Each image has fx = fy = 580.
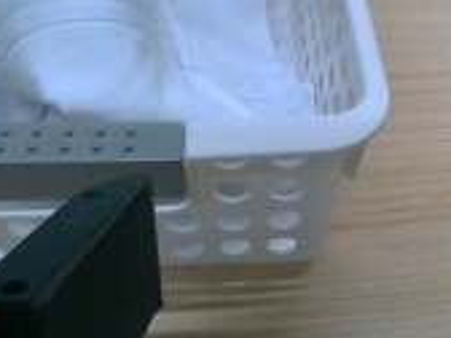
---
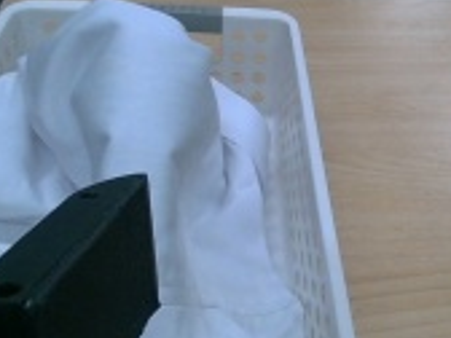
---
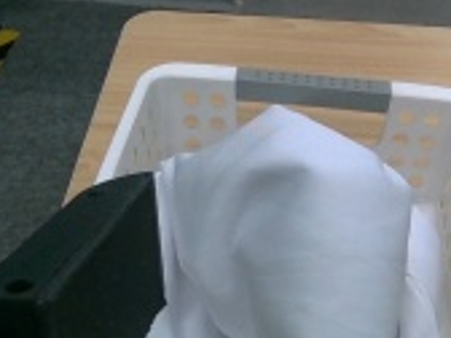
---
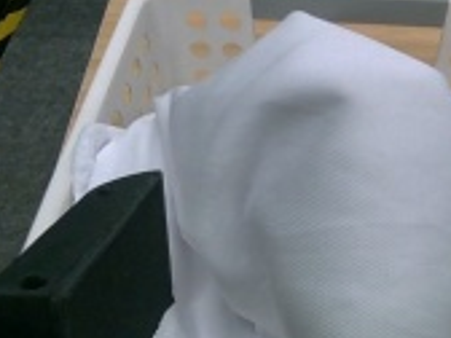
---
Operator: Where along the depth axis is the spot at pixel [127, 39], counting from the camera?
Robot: 224 mm.
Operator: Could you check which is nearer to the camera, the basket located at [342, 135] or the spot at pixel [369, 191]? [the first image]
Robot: The basket located at [342, 135].
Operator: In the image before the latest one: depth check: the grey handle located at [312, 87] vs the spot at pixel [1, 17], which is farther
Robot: The spot at pixel [1, 17].
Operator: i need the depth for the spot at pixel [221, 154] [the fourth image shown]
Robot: 146 mm.
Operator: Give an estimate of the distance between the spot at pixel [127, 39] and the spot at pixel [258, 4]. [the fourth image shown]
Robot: 55 mm.
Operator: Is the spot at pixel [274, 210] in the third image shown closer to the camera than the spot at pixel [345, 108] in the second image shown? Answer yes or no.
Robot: Yes.
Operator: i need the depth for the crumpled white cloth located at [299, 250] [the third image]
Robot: 174 mm.
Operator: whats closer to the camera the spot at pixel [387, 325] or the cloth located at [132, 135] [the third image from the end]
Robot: The cloth located at [132, 135].
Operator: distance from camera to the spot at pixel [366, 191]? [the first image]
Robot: 209 mm.
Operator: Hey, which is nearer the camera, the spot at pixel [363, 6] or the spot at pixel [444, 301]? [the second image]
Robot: The spot at pixel [444, 301].
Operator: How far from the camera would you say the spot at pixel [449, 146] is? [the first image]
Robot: 222 mm.
